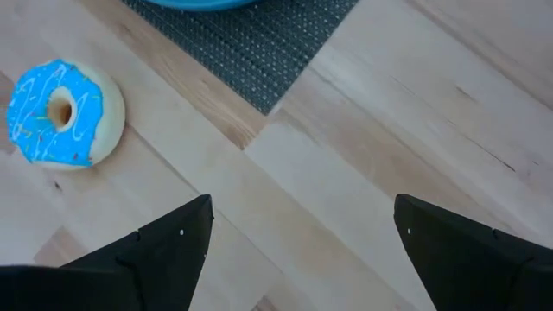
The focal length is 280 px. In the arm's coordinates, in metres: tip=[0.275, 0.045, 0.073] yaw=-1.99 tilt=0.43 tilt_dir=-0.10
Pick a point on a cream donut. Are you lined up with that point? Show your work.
Cream donut: pixel (66, 107)
Where the gripper would land: (310, 189)
Error right in the picture: about -0.180 m
Error up in the picture: about 0.060 m
Picture right, in the arm's axes = (cos(yaw), sin(yaw)) = (cos(-1.99), sin(-1.99)) = (-0.407, -0.913)
Picture up, in the arm's axes = (-sin(yaw), cos(yaw)) = (0.913, -0.407)
Move = error right * picture right + error up * picture up = -0.180 * (-0.407, -0.913) + 0.060 * (0.913, -0.407) = (0.128, 0.140) m
Goal = tip + move = (0.275, 0.045) + (0.128, 0.140) = (0.403, 0.185) m
Distance to move = sqrt(0.128^2 + 0.140^2) = 0.190 m
Lined up (within 0.02 m)? 0.190 >= 0.02, so no
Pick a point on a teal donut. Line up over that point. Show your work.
Teal donut: pixel (47, 143)
Where the gripper would land: (310, 189)
Error right in the picture: about -0.182 m
Error up in the picture: about 0.032 m
Picture right, in the arm's axes = (cos(yaw), sin(yaw)) = (cos(-1.99), sin(-1.99)) = (-0.407, -0.913)
Picture up, in the arm's axes = (-sin(yaw), cos(yaw)) = (0.913, -0.407)
Move = error right * picture right + error up * picture up = -0.182 * (-0.407, -0.913) + 0.032 * (0.913, -0.407) = (0.103, 0.153) m
Goal = tip + move = (0.275, 0.045) + (0.103, 0.153) = (0.378, 0.198) m
Distance to move = sqrt(0.103^2 + 0.153^2) = 0.184 m
Lined up to begin with (within 0.02 m)? 0.184 >= 0.02, so no
